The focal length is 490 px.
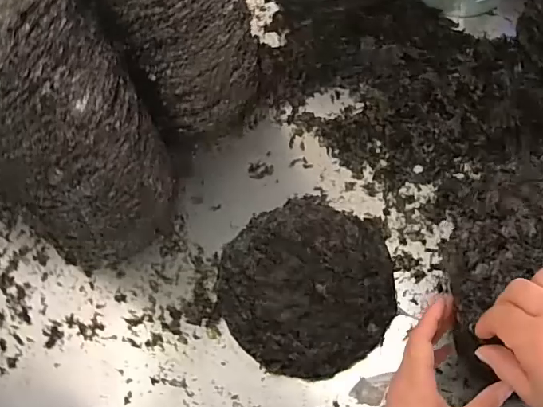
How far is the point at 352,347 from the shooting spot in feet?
1.661

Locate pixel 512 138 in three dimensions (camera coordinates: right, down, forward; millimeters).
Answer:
(311, -83, 581)

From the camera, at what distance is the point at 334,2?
0.742 metres

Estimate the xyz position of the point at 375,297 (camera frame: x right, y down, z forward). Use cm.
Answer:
(11.2, 10.5, 52.7)

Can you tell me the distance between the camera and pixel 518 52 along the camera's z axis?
65.2 centimetres

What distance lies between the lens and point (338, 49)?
28.02 inches

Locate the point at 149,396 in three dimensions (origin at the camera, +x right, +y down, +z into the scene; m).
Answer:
(-0.148, 0.226, 0.535)

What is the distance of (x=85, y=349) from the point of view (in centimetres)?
58.1

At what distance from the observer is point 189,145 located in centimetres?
69.2

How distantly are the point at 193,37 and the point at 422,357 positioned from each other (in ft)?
1.408

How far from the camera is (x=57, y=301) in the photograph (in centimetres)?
62.2

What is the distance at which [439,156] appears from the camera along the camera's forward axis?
0.608 m

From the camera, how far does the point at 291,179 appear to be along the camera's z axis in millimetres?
645
